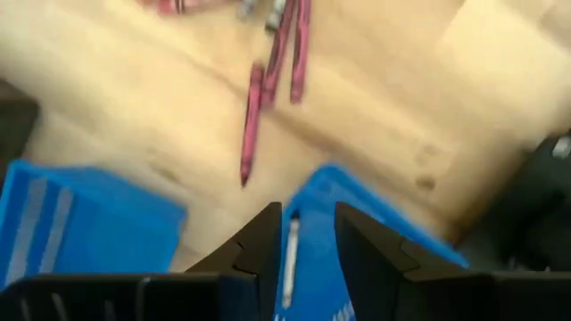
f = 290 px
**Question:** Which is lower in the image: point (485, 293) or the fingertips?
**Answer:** Point (485, 293)

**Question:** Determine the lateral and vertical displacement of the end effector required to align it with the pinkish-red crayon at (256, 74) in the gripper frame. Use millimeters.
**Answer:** Left: 30 millimetres / up: 42 millimetres

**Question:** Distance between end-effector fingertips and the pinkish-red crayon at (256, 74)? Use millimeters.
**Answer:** About 131 millimetres

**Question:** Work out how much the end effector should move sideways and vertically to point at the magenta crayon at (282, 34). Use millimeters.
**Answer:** Left: 11 millimetres / up: 69 millimetres

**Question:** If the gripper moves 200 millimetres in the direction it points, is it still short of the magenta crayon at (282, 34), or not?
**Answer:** No

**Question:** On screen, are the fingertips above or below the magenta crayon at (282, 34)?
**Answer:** Below

